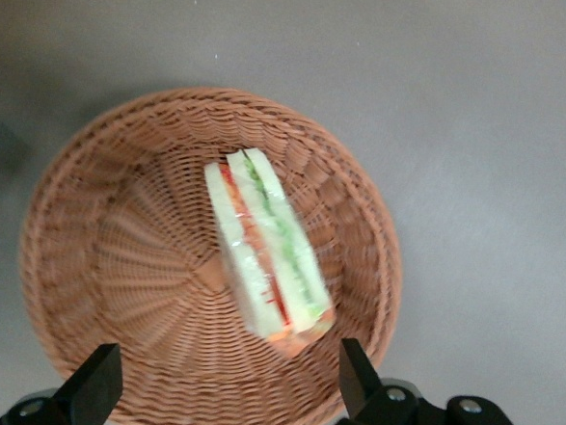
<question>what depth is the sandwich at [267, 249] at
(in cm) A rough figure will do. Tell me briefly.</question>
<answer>Depth: 23 centimetres.</answer>
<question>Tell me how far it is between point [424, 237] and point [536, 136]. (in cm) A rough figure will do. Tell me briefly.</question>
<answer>Roughly 12 centimetres.</answer>
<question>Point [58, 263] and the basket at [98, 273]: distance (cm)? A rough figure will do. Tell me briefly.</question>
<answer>Just about 3 centimetres.</answer>
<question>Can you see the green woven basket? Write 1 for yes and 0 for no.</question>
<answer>0</answer>
